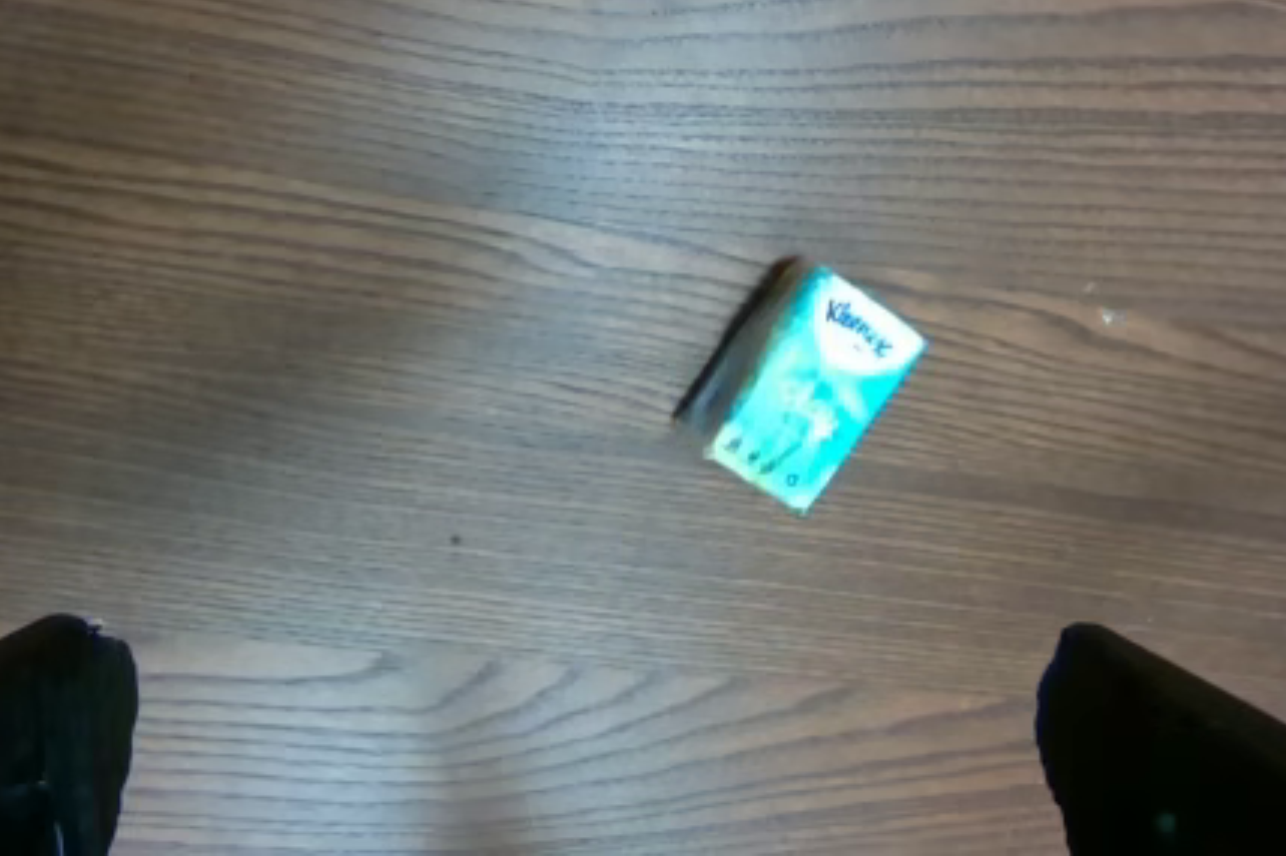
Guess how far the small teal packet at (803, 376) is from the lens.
32.4 cm from the camera.

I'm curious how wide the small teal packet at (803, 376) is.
Best guess: 5.4 cm.

